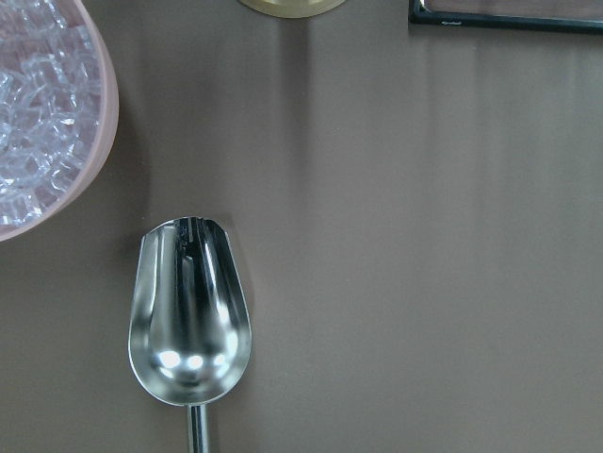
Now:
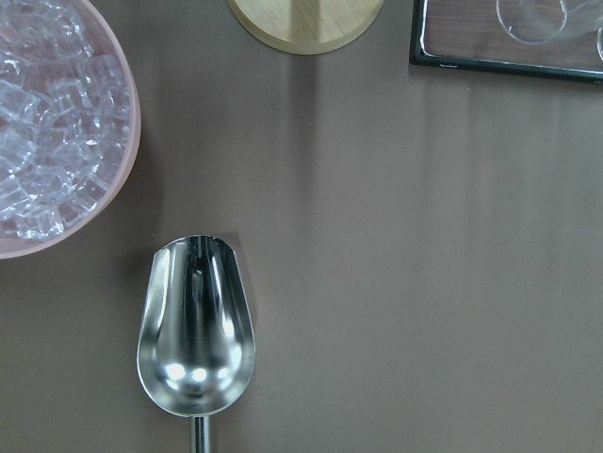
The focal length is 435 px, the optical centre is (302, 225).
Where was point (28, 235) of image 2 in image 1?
[5, 221]
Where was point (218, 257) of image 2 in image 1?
[210, 239]
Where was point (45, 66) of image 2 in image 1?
[18, 43]
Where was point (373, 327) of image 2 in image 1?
[378, 308]
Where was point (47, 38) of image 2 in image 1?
[15, 11]
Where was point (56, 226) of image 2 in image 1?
[34, 210]
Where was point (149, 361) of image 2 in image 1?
[141, 349]
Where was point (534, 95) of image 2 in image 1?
[548, 52]
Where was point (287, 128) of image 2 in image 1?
[279, 99]
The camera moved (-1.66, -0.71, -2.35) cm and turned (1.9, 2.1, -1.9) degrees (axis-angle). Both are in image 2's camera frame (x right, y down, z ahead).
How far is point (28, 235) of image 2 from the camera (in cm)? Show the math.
In image 1: (5, 221)
Lens distortion: small
Corrected for the turn = (5, 221) rotated by (-1.9, -2.1, 1.9) degrees = (-19, 225)
Shift in x = -19 − 28 = -47 px
Pixels from centre = -19 − 302 = -321 px
Depth = (focal length × move right − pixels from centre × move ahead) / shift = (435 × (-1.66) − (-321) × (-2.35)) / (-47) = (-722.1 − 754.35) / (-47) = -1476.45 / (-47) = 31.4 cm
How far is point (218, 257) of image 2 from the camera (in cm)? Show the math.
In image 1: (210, 239)
Lens distortion: small
Corrected for the turn = (210, 239) rotated by (-1.9, -2.1, 1.9) degrees = (192, 250)
Shift in x = 192 − 218 = -26 px
Pixels from centre = 192 − 302 = -110 px
Depth = (focal length × move right − pixels from centre × move ahead) / shift = (435 × (-1.66) − (-110) × (-2.35)) / (-26) = (-722.1 − 258.5) / (-26) = -980.6 / (-26) = 37.7 cm
